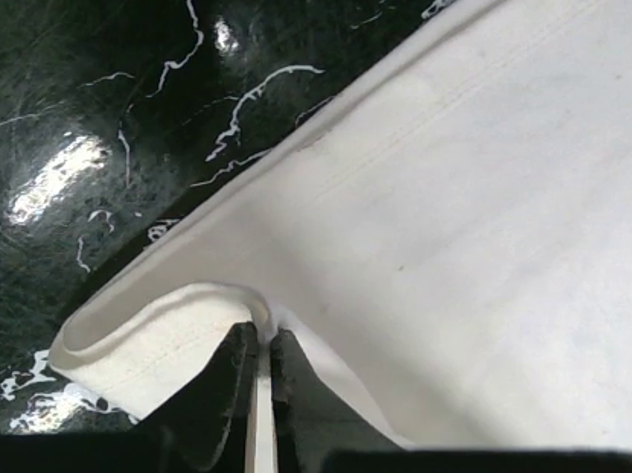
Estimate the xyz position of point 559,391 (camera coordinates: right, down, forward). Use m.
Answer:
(0.114, 0.073, 0.282)

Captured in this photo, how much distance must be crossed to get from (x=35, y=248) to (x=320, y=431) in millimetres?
125

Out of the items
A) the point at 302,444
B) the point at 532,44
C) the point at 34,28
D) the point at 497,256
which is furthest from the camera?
the point at 497,256

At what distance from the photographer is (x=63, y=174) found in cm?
16.1

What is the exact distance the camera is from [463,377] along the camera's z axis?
0.838ft

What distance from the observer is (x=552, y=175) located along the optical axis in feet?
0.68

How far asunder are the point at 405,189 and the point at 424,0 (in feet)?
0.19

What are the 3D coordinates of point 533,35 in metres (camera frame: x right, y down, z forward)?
(0.062, -0.057, 0.177)

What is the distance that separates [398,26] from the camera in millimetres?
165

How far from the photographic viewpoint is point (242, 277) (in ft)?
0.63

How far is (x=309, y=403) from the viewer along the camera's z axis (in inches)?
3.66

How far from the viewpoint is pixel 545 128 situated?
0.20 meters

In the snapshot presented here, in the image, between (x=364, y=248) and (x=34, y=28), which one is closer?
(x=34, y=28)

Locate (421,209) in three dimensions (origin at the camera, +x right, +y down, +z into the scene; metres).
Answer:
(0.034, -0.009, 0.200)

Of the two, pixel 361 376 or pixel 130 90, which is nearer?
pixel 130 90

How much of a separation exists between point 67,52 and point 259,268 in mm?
86

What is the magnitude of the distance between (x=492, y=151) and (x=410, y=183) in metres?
0.03

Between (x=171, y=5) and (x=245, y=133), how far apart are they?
0.04 metres

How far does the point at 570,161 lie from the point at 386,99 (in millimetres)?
73

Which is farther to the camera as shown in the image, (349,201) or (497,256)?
(497,256)

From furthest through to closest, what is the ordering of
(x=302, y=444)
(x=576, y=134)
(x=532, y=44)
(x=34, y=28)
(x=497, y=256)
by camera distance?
(x=497, y=256), (x=576, y=134), (x=532, y=44), (x=34, y=28), (x=302, y=444)

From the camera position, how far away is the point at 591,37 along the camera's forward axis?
0.598 feet

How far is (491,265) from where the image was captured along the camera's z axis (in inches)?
8.80
